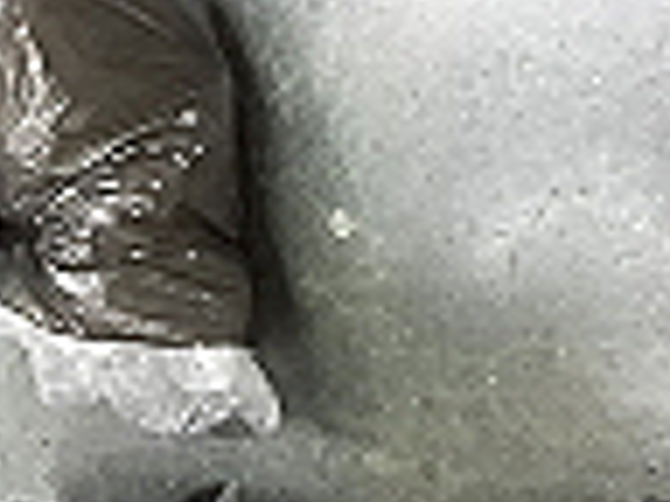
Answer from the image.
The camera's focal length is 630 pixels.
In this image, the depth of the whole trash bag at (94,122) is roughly 0.36m.
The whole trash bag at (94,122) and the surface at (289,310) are 0.19m apart.
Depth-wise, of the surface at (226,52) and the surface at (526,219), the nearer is the surface at (526,219).
